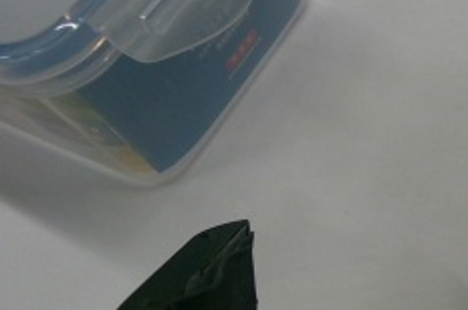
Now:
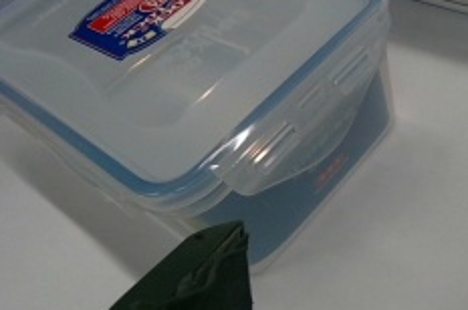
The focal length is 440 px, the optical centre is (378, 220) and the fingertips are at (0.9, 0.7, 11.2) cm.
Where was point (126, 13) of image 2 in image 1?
out of view
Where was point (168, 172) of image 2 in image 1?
[22, 30]
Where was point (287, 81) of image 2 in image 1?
out of view
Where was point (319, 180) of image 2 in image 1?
[231, 61]
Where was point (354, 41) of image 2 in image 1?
out of view
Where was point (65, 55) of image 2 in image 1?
out of view
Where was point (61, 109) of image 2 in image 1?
out of view
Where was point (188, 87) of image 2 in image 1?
out of view
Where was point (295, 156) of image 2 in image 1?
[196, 17]
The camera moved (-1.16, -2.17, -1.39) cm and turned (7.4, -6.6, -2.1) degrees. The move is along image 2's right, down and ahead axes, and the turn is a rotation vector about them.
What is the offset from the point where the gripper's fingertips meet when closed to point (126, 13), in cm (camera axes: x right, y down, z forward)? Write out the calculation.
Match in image 1: out of view, so can't triangulate
Depth by eye: about 18.8 cm
Right of the camera: about -10.9 cm
Down from the camera: about -9.0 cm
From the fingertips = (right, down, depth) - fingertips = (-10.9, -9.0, 18.8) - (0.9, 0.7, 11.2) = (-11.8, -9.7, 7.6) cm
Between the fingers? no
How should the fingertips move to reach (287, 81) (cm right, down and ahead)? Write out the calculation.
Match in image 1: out of view, so can't triangulate
Depth by eye: about 15.0 cm
Right of the camera = (x - centre x) * depth / focal length = (287 - 378) * 15.0 / 440 = -3.1 cm
Down from the camera = (y - centre y) * depth / focal length = (81 - 220) * 15.0 / 440 = -4.7 cm
From the fingertips = (right, down, depth) - fingertips = (-3.1, -4.7, 15.0) - (0.9, 0.7, 11.2) = (-4.0, -5.4, 3.8) cm
Between the fingers? no
